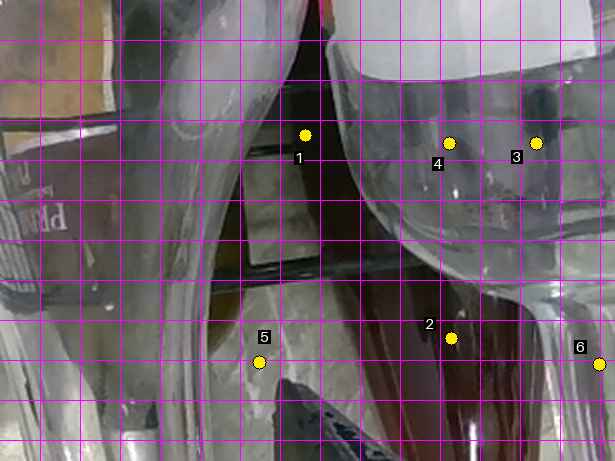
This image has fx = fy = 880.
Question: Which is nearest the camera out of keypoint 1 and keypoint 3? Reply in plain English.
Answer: That would be keypoint 3.

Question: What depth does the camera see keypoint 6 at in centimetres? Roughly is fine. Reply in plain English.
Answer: Roughly 16 cm.

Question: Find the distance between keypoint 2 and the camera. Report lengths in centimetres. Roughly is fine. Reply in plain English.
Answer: I'd say 25 cm.

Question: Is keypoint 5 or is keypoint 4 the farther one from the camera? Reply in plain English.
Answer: Keypoint 5, I'd say.

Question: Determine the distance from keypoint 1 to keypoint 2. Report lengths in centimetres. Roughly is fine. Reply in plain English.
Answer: It comes to 7 cm.

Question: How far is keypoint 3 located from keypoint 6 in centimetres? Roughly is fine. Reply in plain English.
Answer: The distance is about 4 cm.

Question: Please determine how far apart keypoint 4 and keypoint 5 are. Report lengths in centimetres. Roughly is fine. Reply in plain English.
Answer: 17 cm or so.

